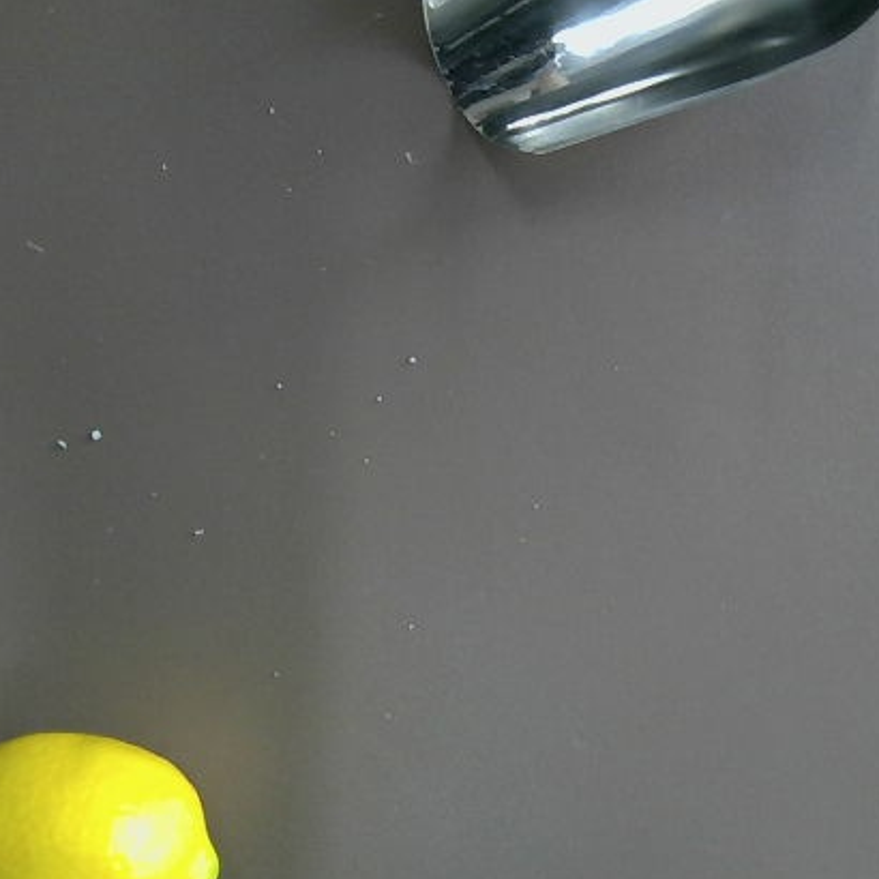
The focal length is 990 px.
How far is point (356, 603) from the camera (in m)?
0.328
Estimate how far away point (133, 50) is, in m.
0.306
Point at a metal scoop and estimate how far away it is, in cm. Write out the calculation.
Position in the image: (575, 35)
Edge pixels: (431, 39), (839, 39)
Span in pixels = 839 - 431 = 408 px
True span ≈ 12.0 cm
Distance from the camera = focal length × true span / span in pixels = 990 × 12.0 / 408 = 29.1 cm
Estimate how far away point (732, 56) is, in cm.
29.0
